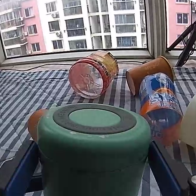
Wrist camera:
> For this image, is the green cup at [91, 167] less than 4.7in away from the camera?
yep
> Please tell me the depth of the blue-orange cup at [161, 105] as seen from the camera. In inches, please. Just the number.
9.1
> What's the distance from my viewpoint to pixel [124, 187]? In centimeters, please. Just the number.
9.4
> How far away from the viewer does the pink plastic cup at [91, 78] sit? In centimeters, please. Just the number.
37.0
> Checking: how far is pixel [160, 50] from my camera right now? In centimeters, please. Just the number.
57.8
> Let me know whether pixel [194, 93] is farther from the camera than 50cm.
nope
